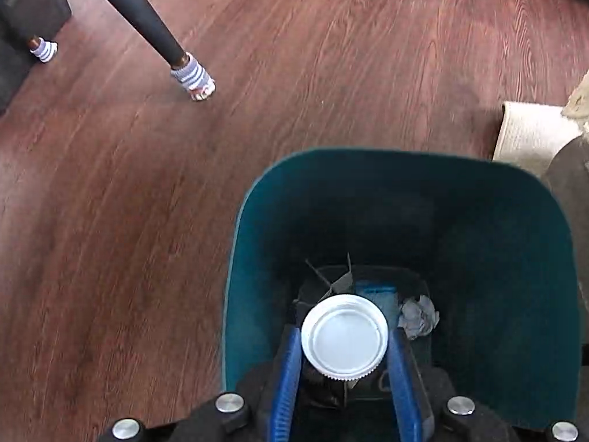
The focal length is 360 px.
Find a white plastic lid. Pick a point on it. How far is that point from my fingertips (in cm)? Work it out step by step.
Where the fingertips would meet: at (342, 339), depth ≈ 13.1 cm
White plastic lid: at (344, 332), depth ≈ 13.0 cm
Forward = object depth − fingertip depth = 13.0 − 13.1 = -0.1 cm
Right of the fingertips ≈ 0.1 cm
Down from the fingertips ≈ -0.3 cm
Straight-line distance = √(forward² + right² + down²) = √((-0.1)² + 0.1² + (-0.3)²) = 0.3 cm
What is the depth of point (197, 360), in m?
0.449
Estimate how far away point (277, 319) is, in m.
0.340
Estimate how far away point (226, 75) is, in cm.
55.7
